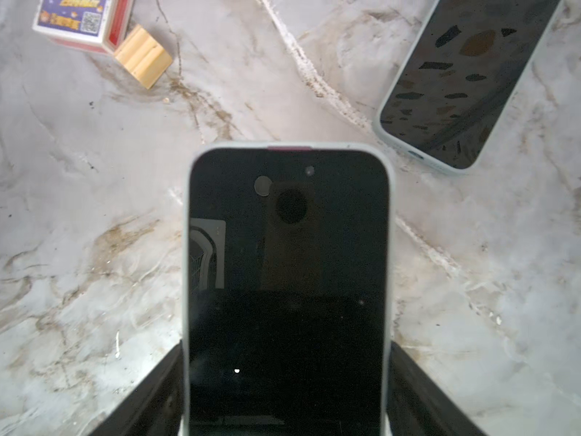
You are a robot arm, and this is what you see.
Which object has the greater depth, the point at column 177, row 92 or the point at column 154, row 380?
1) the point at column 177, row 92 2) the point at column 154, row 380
1
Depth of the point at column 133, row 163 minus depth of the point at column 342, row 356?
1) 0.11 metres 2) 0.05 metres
1
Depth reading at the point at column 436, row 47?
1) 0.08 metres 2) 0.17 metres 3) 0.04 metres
2
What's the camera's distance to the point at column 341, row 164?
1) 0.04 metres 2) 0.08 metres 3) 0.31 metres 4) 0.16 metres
2
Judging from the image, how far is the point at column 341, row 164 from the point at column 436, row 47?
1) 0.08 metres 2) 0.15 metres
2
